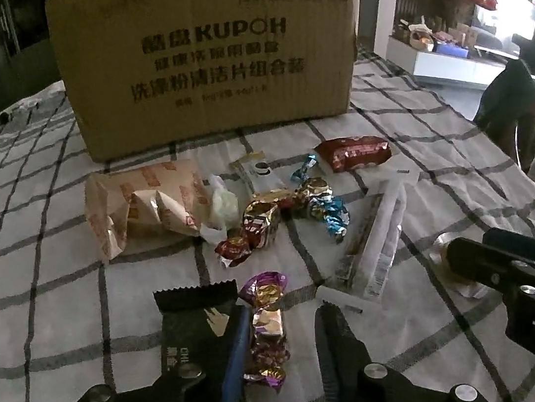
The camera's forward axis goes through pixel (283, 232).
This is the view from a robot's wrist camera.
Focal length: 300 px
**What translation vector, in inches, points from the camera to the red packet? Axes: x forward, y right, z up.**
(7.9, 1.9, 2.3)

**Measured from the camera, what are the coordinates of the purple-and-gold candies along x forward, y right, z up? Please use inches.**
(4.7, -0.2, -1.5)

